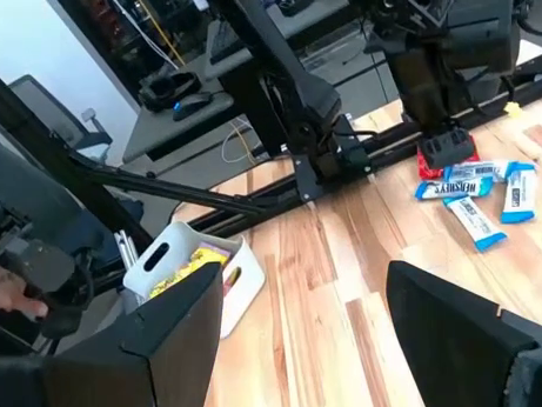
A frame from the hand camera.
Question: What is the depth gap between the gripper fingertips and the blue-and-white packet at <487, 235>, along the approach direction only?
Answer: ~12.1 inches

Question: How far left/right must the TCP travel to sit in line with the blue-and-white packet at <487, 235>?
Answer: 9.3 inches to the right

